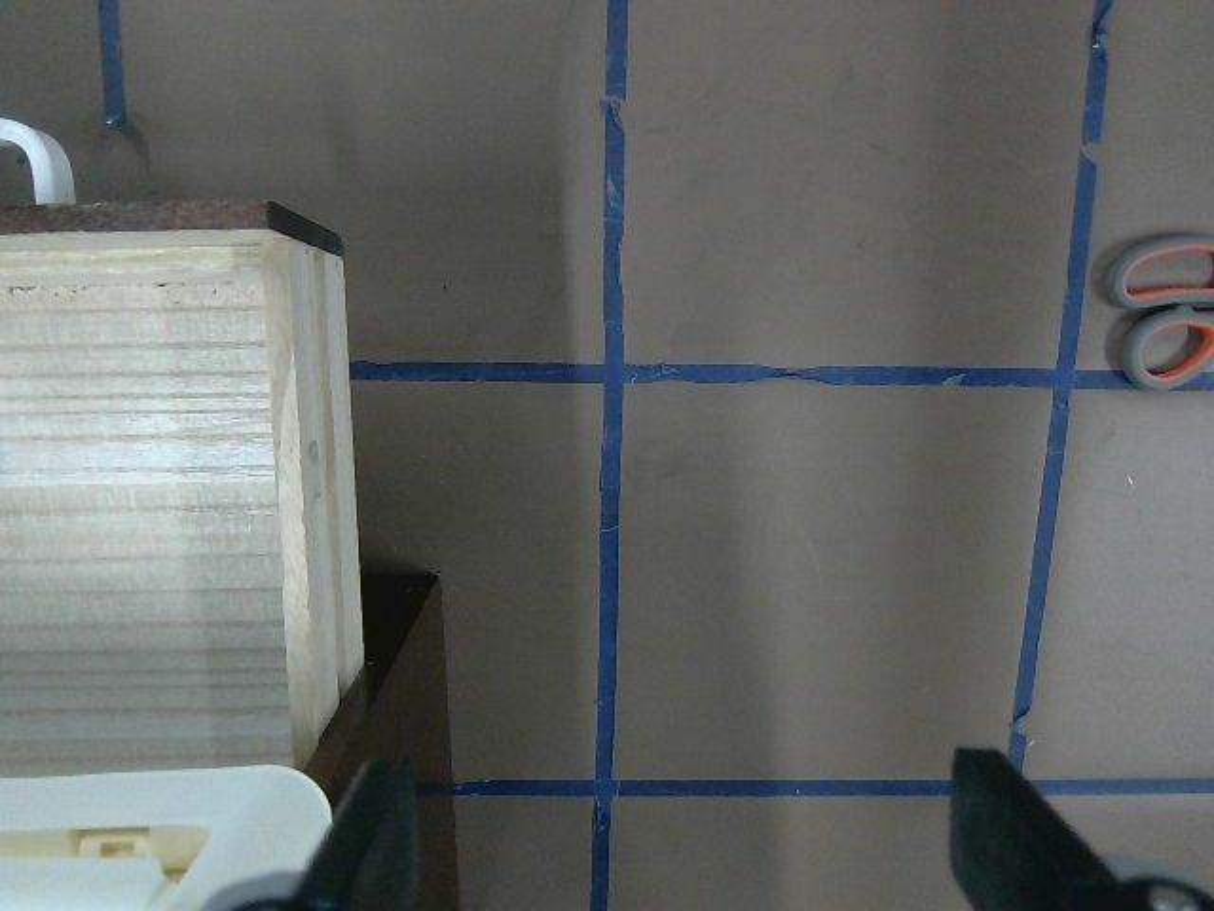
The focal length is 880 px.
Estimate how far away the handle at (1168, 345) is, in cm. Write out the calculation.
Physical size ~ 4.3 cm
Opposite edges: (1168, 308), (1168, 390)
Size in pixels = 390 - 308 = 82 px
Depth = focal length * physical size / size in pixels = 880 * 4.3 / 82 = 46.1 cm
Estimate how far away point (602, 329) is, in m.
0.453
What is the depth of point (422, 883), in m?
0.426
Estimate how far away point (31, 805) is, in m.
0.251
